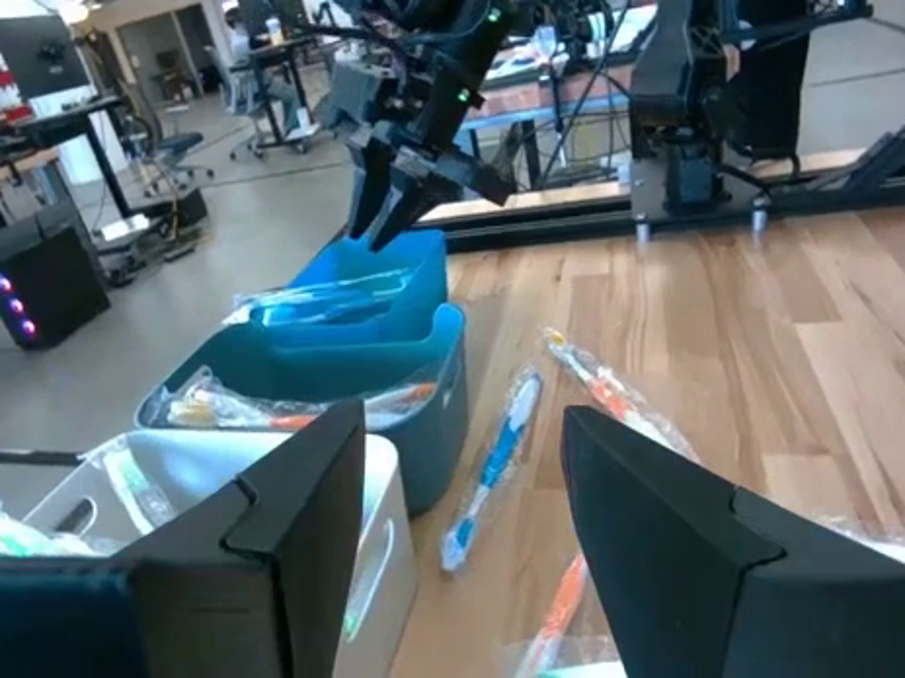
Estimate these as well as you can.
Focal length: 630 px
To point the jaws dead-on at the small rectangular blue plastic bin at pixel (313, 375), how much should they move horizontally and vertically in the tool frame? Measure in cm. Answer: 8.7 cm left; 14.6 cm down.
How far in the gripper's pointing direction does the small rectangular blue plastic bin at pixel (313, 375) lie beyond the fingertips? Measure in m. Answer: 0.360 m.
